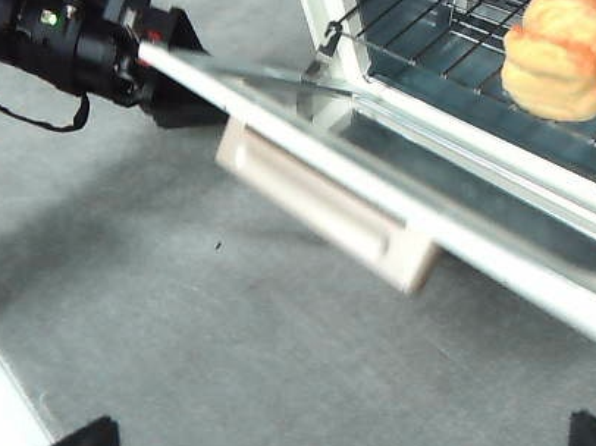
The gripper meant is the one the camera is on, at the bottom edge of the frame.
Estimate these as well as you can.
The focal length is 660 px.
Operator: Would lining up on the bread at [580, 31] mean heading right? Write 1 for yes and 0 for no.
Robot: 1
Operator: Find the gripper-frame vertical offset from the pointing axis to the bread at [580, 31]. Round it. Write numbers in words.
Robot: Up by seven centimetres
Operator: How much reach is still needed along the approach axis to get level with the bread at [580, 31]? Round it. Write numbers in words.
Robot: Twenty-two centimetres
